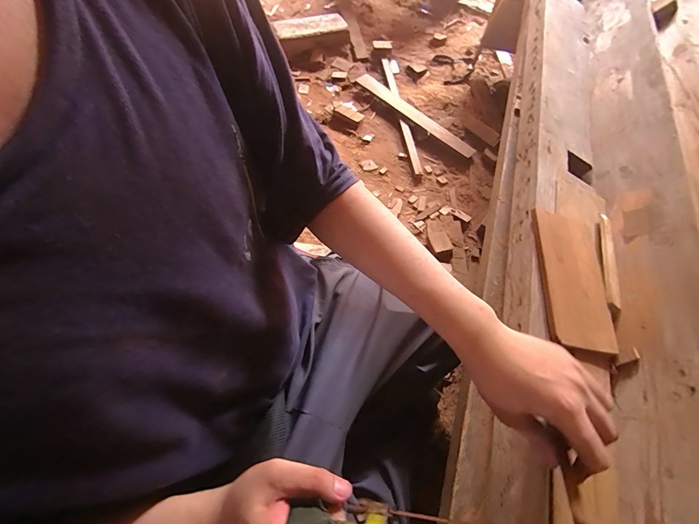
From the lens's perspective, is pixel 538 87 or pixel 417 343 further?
pixel 538 87

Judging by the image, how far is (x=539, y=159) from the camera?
1.933ft

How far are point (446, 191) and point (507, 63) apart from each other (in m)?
0.650

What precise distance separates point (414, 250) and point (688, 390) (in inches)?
14.98

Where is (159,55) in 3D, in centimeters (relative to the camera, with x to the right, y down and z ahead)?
(-11.1, -12.1, 20.0)

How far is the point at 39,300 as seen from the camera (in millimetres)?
164

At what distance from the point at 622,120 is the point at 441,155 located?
50.9cm

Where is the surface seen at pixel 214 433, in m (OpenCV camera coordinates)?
(-0.134, 0.171, 0.337)

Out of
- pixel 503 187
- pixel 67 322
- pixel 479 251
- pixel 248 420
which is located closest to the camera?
pixel 67 322

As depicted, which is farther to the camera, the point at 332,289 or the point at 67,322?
the point at 332,289

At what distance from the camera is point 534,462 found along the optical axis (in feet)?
1.226

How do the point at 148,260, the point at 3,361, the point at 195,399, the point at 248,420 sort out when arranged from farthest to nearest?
the point at 248,420, the point at 195,399, the point at 148,260, the point at 3,361

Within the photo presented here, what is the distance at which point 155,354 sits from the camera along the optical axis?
245 mm

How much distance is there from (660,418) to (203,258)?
0.555 m

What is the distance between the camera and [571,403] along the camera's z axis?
280 millimetres

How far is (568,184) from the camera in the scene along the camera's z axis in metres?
0.587

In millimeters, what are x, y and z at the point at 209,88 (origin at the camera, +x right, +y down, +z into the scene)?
(-98, -121, 238)

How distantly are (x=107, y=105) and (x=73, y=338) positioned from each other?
12.5 centimetres

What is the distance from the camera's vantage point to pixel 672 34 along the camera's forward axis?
29.38 inches

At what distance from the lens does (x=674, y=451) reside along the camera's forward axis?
392 millimetres

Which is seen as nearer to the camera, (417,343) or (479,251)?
(417,343)

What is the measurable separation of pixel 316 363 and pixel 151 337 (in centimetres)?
32.3

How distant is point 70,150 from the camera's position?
161 millimetres
